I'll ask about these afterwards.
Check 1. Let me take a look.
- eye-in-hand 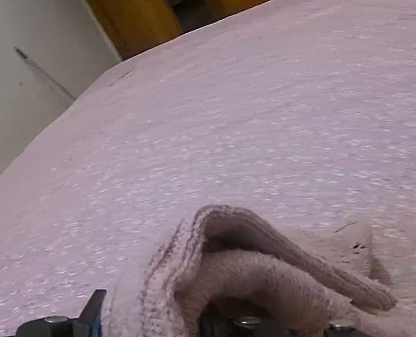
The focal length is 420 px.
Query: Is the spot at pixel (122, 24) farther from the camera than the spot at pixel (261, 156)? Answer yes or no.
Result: yes
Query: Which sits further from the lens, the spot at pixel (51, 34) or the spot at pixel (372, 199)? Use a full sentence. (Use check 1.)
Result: Checking the spot at pixel (372, 199) against the spot at pixel (51, 34), the farther from the camera turns out to be the spot at pixel (51, 34).
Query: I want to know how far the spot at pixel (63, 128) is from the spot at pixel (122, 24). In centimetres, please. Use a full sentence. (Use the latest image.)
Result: The vector from the spot at pixel (63, 128) to the spot at pixel (122, 24) has a length of 240 cm.
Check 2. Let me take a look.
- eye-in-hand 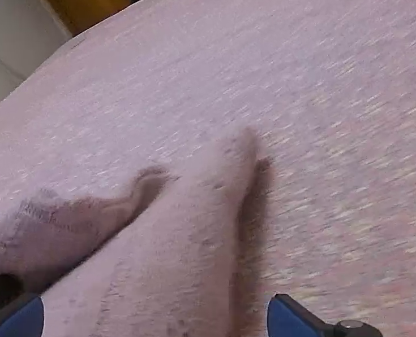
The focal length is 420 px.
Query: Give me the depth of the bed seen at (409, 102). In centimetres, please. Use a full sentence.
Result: The bed seen at (409, 102) sits 28 cm from the camera.
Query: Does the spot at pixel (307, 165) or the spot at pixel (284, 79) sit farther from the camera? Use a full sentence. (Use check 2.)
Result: Looking at the spot at pixel (307, 165) and the spot at pixel (284, 79), the one further back is the spot at pixel (284, 79).
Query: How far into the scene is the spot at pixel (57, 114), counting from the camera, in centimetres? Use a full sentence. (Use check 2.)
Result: The camera is separated from the spot at pixel (57, 114) by 71 cm.
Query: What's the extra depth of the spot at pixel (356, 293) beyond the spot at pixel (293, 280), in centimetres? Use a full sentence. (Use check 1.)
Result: The front-to-back separation from the spot at pixel (293, 280) back to the spot at pixel (356, 293) is 4 cm.
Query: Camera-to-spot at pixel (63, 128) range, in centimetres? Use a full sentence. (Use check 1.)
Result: The estimated depth of the spot at pixel (63, 128) from the camera is 118 cm.
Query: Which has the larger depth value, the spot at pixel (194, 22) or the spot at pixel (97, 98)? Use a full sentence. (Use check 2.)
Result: Given the spot at pixel (194, 22) and the spot at pixel (97, 98), the farther one from the lens is the spot at pixel (194, 22).
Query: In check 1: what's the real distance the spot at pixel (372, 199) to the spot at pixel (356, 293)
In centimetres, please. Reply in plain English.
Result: Straight-line distance, the spot at pixel (372, 199) to the spot at pixel (356, 293): 23 cm.
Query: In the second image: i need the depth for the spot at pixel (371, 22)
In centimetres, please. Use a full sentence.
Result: The spot at pixel (371, 22) lies at roughly 42 cm from the camera.
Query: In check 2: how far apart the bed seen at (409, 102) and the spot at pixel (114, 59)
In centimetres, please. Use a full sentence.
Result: The spot at pixel (114, 59) lies at a distance from the bed seen at (409, 102) of about 67 cm.
